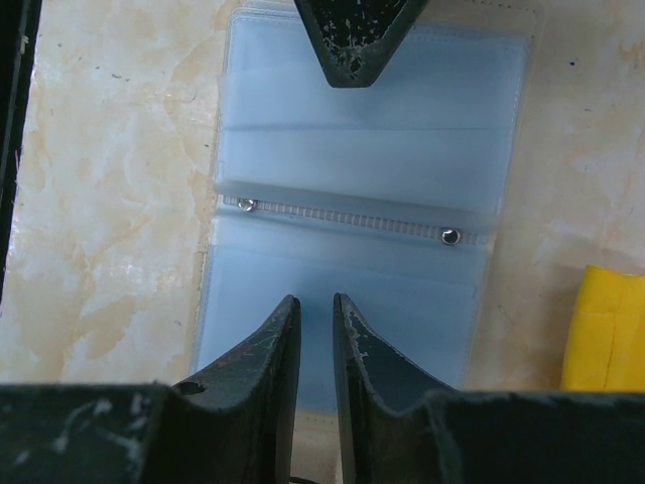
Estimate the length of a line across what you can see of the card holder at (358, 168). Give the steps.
Real span ~ 9.8 cm
Opposite edges: (219, 198), (494, 232)
Span in pixels = sqrt((494 - 219)**2 + (232 - 198)**2) = 277 px
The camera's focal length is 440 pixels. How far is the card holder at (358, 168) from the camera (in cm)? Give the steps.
Depth = focal length * real span / span in pixels = 440 * 9.8 / 277 = 15.6 cm
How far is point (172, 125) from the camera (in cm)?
15.6
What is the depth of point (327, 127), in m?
0.149
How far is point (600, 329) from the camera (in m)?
0.131
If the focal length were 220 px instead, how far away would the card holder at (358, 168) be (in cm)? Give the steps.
Depth = focal length * real span / span in pixels = 220 * 9.8 / 277 = 7.8 cm
